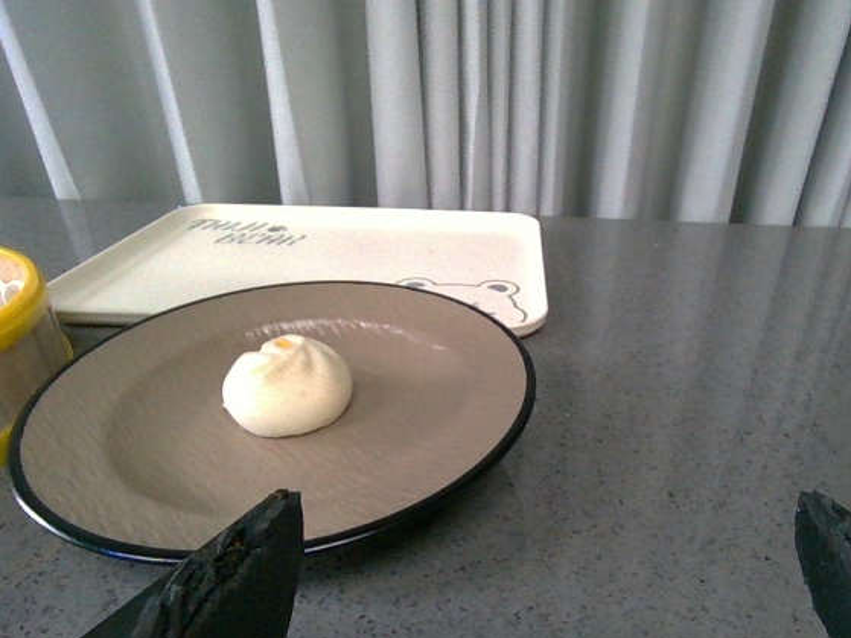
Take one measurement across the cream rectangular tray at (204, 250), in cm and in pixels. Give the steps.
True span: about 39.0 cm
Opposite edges: (85, 262), (543, 273)
Span in the image = sqrt((543 - 85)^2 + (273 - 262)^2) = 458 px
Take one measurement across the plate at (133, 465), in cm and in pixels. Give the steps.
True span: about 21.1 cm
Opposite edges: (12, 439), (532, 400)
Span in the image = sqrt((532 - 12)^2 + (439 - 400)^2) = 521 px
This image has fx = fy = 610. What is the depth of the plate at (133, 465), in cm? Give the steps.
Distance from the camera = focal length * true span / span in the image = 610 * 21.1 / 521 = 24.7 cm
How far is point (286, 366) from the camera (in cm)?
27.6
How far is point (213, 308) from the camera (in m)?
0.351
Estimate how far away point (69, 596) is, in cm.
23.7
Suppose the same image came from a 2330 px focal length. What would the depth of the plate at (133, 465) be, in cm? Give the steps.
Distance from the camera = focal length * true span / span in the image = 2330 * 21.1 / 521 = 94.4 cm
